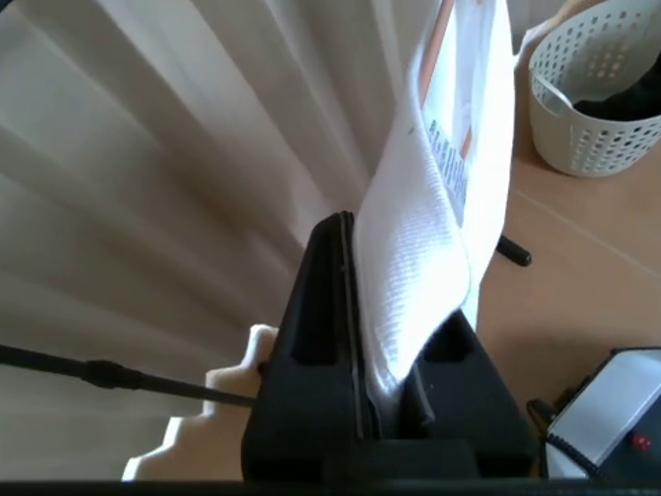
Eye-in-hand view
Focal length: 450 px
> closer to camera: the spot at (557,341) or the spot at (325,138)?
The spot at (325,138)
